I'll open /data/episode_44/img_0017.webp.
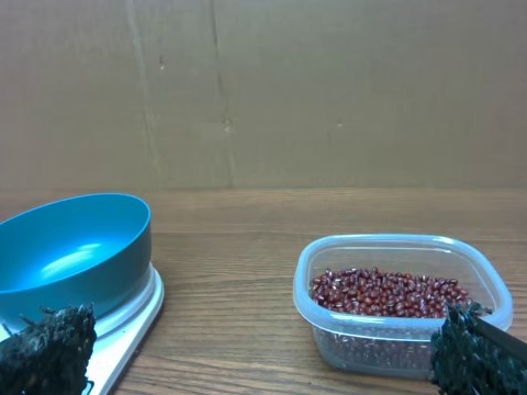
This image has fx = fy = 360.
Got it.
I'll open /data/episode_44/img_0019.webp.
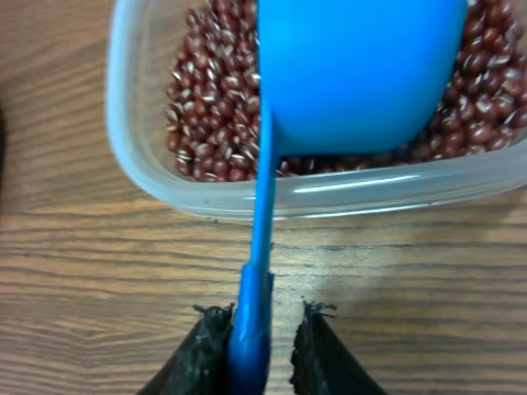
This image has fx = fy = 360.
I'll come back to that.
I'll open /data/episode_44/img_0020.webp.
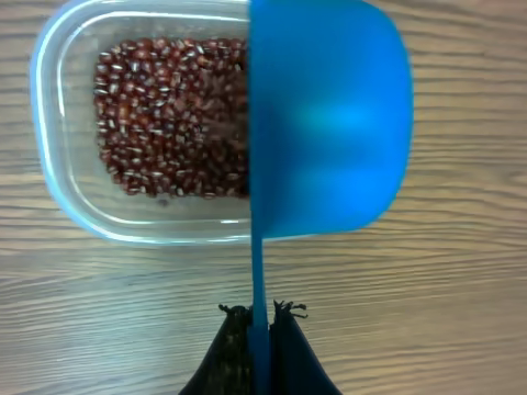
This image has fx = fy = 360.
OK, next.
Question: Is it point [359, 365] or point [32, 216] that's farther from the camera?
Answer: point [359, 365]

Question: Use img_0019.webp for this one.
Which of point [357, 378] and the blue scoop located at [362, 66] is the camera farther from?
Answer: blue scoop located at [362, 66]

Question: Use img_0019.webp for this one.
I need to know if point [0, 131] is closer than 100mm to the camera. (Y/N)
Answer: N

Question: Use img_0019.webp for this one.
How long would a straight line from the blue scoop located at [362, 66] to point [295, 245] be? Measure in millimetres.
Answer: 107

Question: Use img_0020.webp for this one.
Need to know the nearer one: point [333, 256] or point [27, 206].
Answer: point [27, 206]

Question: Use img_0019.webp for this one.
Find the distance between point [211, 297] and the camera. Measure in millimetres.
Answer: 185

